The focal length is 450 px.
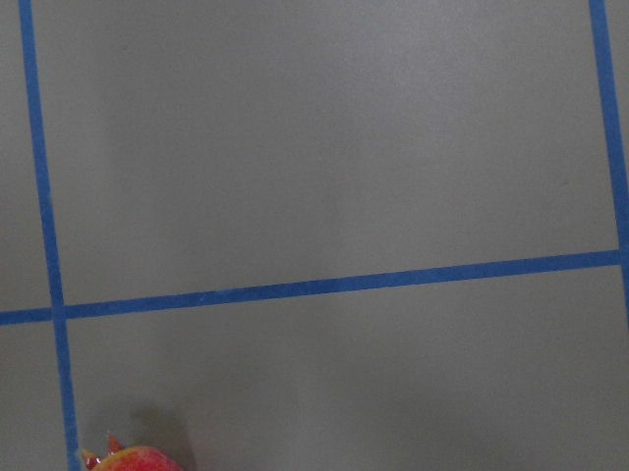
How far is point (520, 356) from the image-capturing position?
302 millimetres

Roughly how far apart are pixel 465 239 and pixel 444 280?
0.100ft

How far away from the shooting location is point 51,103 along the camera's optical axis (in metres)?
0.333

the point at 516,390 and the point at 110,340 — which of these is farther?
the point at 110,340

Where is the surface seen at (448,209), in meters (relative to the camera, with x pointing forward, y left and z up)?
(0.307, -0.091, 0.017)

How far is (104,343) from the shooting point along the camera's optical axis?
32.9 cm

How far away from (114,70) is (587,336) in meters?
0.376

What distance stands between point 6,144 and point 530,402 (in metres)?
0.415

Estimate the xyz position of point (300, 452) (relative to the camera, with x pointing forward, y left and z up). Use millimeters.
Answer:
(316, 10, -153)

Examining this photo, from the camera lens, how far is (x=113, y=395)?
1.076 ft

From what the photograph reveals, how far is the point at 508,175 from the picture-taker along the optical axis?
0.303m

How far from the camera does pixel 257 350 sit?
0.319m

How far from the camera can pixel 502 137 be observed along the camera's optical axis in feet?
0.997

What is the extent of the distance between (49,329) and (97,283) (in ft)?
0.167

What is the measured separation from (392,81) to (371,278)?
13.6 cm

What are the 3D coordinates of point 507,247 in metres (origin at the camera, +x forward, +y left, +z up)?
(0.303, -0.129, -0.009)

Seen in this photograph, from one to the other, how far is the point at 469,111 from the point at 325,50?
107 millimetres

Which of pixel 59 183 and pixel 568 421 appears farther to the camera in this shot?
pixel 59 183

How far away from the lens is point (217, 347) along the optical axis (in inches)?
12.65

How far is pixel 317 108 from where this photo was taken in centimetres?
31.5
